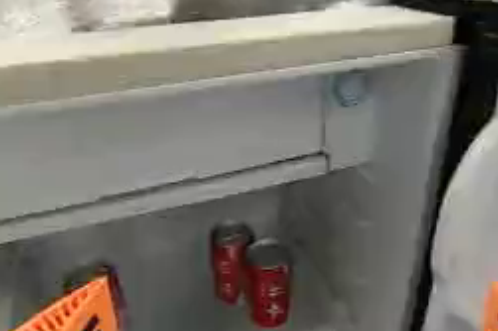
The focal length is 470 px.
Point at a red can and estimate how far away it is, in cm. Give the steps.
Location: (231, 238)
Endpoints: (232, 220), (232, 302)
Span in the image = 302 - 220 = 82 px
Real span ~ 10.8 cm
Depth = focal length * real span / span in the image = 470 * 10.8 / 82 = 61.9 cm
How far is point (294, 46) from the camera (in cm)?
29.6
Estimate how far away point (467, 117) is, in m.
0.358
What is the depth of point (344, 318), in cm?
61.9
